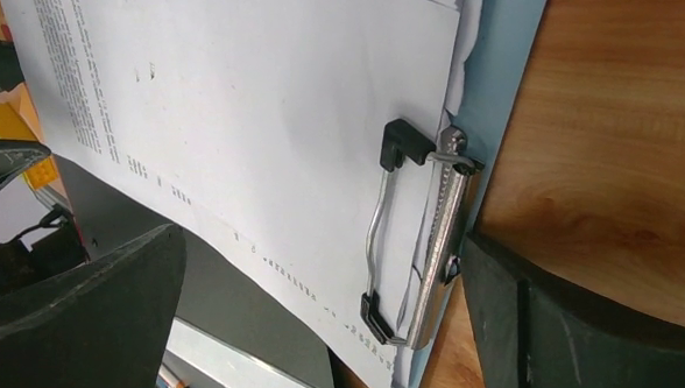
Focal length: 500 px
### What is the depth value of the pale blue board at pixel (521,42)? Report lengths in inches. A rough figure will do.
~4 inches

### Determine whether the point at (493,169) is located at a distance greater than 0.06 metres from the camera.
yes

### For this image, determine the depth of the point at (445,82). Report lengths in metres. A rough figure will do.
~0.12 metres

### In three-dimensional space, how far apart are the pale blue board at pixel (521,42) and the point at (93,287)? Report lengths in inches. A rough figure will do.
~4 inches

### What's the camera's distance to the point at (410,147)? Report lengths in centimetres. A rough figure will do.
~13 centimetres

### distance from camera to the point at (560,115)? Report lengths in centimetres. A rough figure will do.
~11 centimetres

